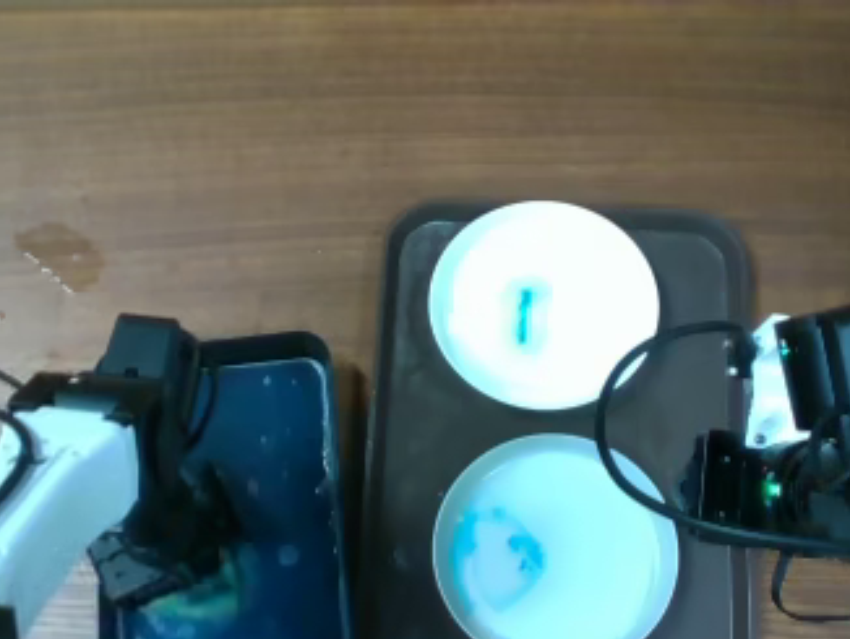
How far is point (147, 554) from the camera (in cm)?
76.6
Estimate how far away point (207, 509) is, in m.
0.809
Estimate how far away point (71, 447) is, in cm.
58.7
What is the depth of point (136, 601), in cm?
79.8
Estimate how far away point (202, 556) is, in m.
0.795
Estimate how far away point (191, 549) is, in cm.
79.2
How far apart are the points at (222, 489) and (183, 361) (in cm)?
10.7
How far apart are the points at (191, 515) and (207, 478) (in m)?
0.052
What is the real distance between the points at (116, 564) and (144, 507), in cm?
10.6
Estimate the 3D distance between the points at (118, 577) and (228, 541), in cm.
7.6
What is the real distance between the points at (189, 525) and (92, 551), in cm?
7.9
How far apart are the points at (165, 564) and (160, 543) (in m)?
0.035
